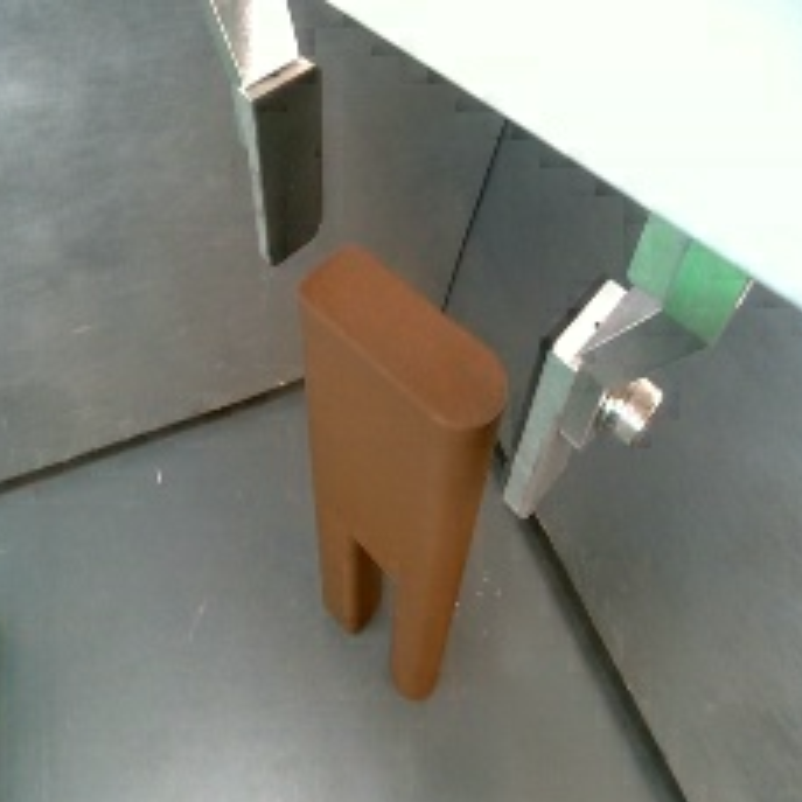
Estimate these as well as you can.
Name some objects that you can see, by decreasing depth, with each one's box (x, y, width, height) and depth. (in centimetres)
- brown two-legged block: [301, 249, 207, 451]; 14.0 cm
- green block: [627, 214, 122, 133]; 9.1 cm

